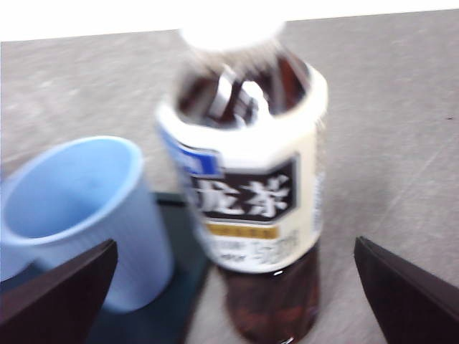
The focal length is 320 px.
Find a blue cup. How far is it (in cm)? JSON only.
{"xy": [82, 195], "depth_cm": 23.7}
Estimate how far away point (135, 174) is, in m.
0.187
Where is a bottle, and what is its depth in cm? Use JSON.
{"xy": [241, 120], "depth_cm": 9.6}
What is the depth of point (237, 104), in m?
0.097
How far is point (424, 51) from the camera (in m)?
0.444
